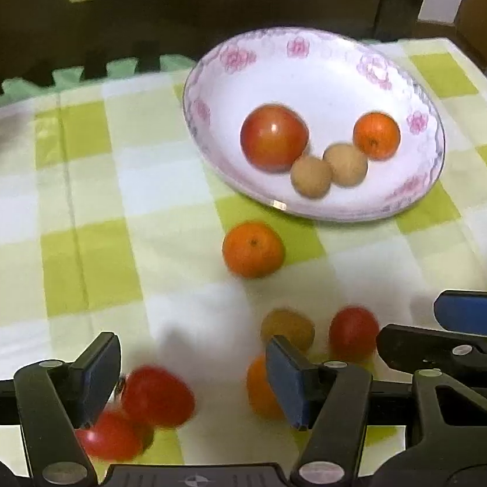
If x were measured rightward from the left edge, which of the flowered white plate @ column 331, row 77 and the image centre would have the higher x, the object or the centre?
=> the object
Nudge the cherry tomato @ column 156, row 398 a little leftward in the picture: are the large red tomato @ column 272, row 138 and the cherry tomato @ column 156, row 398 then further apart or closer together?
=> further apart
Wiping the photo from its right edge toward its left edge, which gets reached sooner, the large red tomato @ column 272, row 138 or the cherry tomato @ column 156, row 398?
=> the large red tomato
